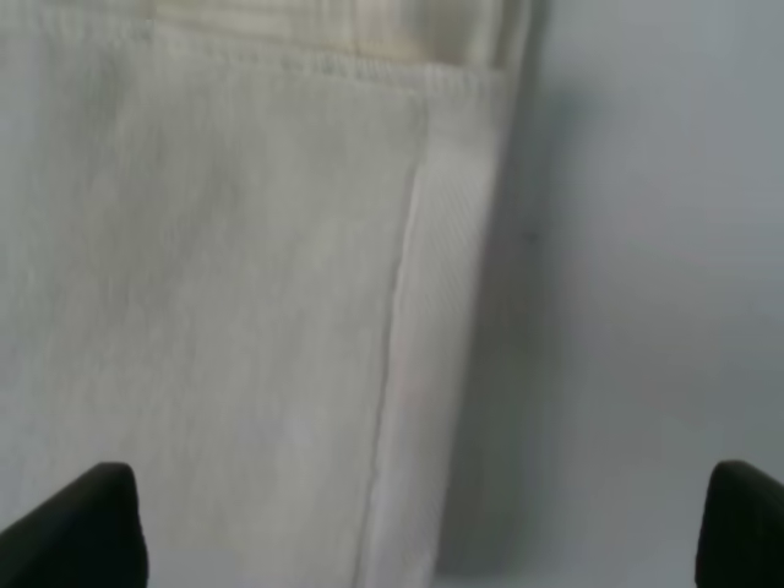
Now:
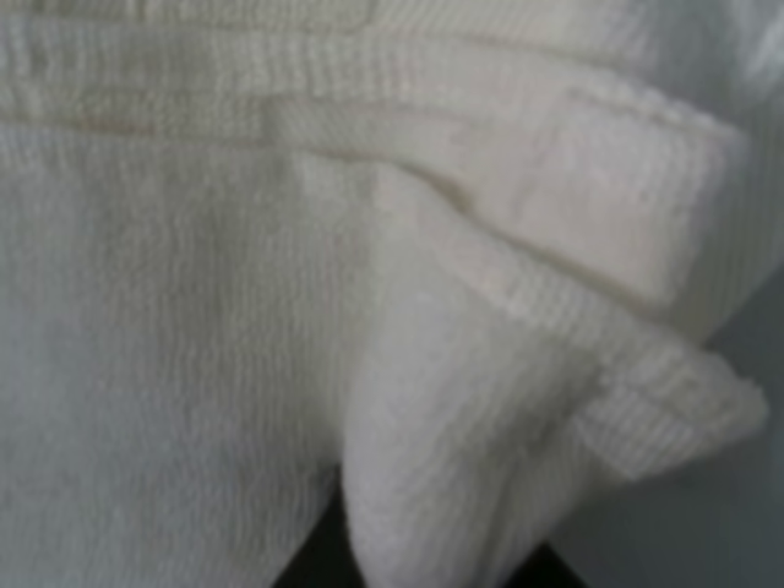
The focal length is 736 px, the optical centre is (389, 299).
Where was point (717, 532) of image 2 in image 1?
[486, 279]
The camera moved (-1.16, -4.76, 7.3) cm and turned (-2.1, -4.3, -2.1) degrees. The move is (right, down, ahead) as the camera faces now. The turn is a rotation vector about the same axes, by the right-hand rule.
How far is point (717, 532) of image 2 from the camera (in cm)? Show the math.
In image 1: (486, 279)
Lens distortion: small
Corrected for the turn = (486, 279) rotated by (2.1, 4.3, 2.1) degrees = (544, 256)
Parallax in y = 256 - 532 = -276 px
Pixels from centre = 256 - 299 = -43 px
Depth = (focal length × move down - pixels from centre × move ahead) / parallax = (736 × (-4.76) - (-43) × 7.3) / (-276) = (-3503.36 - (-313.9)) / (-276) = -3189.46 / (-276) = 11.6 cm
